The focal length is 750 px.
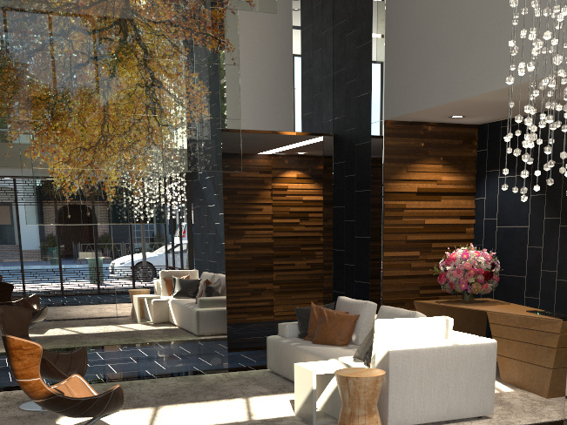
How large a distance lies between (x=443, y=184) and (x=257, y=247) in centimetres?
447

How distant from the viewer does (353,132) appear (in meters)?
9.83

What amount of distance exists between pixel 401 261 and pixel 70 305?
158 inches

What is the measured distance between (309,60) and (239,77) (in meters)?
1.62

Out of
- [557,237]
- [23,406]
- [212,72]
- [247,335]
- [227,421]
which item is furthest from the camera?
[247,335]

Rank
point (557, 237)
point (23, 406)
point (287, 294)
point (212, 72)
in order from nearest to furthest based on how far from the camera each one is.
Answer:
point (23, 406) → point (557, 237) → point (212, 72) → point (287, 294)

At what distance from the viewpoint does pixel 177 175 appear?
9.58 meters

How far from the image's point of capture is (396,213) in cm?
912

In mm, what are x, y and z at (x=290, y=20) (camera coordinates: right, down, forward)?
(95, -2307, 10179)

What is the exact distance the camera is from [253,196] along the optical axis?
42.8ft

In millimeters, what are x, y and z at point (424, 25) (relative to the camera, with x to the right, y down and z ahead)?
(1454, -1856, 8354)

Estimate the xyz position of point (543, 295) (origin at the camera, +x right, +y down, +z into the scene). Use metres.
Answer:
(2.88, 0.90, 8.29)

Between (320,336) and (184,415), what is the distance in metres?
1.85

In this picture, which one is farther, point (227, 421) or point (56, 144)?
point (56, 144)

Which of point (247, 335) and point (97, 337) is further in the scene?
point (247, 335)

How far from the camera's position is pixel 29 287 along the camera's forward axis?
889 centimetres

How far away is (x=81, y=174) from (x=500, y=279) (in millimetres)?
4909

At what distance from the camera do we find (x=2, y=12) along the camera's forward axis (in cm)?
806

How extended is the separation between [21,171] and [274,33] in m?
3.53

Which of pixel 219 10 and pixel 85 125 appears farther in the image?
pixel 219 10

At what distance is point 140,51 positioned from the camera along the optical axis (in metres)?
8.54

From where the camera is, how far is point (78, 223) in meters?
8.23

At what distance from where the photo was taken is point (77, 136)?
8.27 meters
